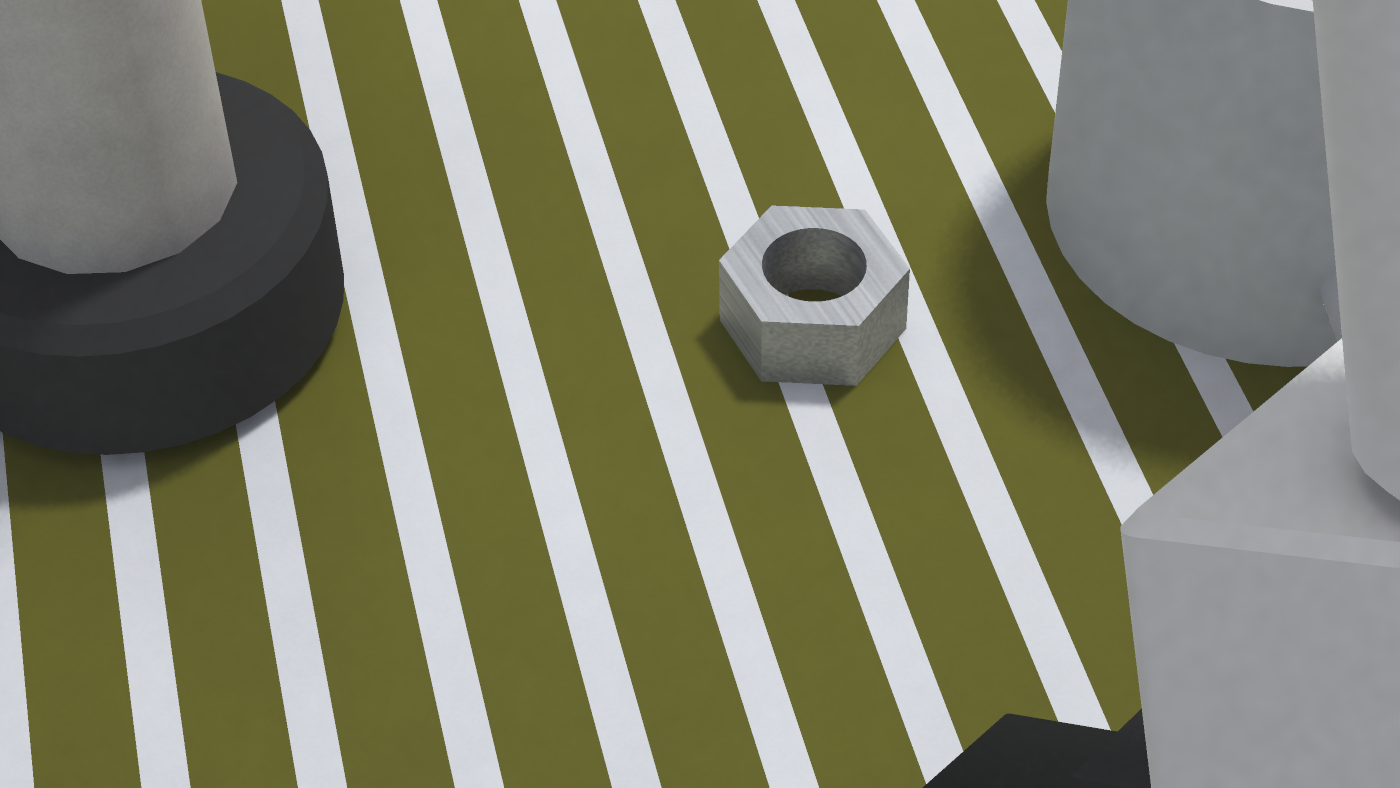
- Which of the two, the nut seen at 818,263 or the surface at 1135,769, is further from the camera?
- The nut seen at 818,263 is deeper.
- Report the depth value at the surface at 385,552. Give it in meters.
- That's 0.480 m.
- what is distance of the surface at 194,174 to the camera
Give it in meters.
- Around 0.477 m.
- How far are the nut seen at 818,263 and the surface at 385,552 from each other? Give it in meters.
- They're about 0.106 m apart.
- camera to the surface at 236,190 distance pls
Give it in meters.
- The camera is 0.495 m from the surface at 236,190.
- Is the surface at 0,7 less than 0.75 m away from where the picture was taken? Write 1 for yes and 0 for no.
- 1
- How far are the surface at 98,295 and the surface at 0,7 from each other? Give it in meters.
- roughly 0.063 m
